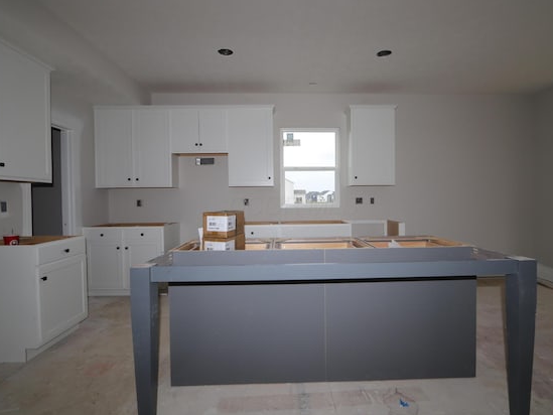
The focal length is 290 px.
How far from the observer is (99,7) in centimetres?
231

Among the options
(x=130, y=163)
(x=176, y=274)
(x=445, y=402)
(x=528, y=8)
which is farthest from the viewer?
(x=130, y=163)

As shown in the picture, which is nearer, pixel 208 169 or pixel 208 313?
pixel 208 313

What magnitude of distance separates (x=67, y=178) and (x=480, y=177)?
555 cm

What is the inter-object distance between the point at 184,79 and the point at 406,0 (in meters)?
2.64

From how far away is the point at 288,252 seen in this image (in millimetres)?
1511

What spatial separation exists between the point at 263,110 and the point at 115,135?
1.93 meters

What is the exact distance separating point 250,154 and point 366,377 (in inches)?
112

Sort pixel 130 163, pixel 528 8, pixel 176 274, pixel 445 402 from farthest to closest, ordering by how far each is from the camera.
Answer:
1. pixel 130 163
2. pixel 528 8
3. pixel 445 402
4. pixel 176 274

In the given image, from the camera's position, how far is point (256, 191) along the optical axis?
428 cm

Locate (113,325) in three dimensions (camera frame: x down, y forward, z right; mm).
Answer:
(1144, 2920, -1569)

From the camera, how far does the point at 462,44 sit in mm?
2761

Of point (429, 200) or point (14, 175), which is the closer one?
point (14, 175)

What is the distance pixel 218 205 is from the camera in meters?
4.30

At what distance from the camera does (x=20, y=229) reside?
2844mm

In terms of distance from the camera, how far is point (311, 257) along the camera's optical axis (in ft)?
4.94

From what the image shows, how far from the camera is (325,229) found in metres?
3.74

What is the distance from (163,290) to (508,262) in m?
3.75

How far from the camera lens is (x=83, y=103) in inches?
145

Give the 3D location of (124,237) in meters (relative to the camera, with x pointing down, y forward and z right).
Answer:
(0.36, 3.67, -1.85)

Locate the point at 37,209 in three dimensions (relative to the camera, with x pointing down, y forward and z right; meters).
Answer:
(0.02, 3.65, -2.84)

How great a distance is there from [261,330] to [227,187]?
9.09 feet

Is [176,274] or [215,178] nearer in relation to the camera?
[176,274]
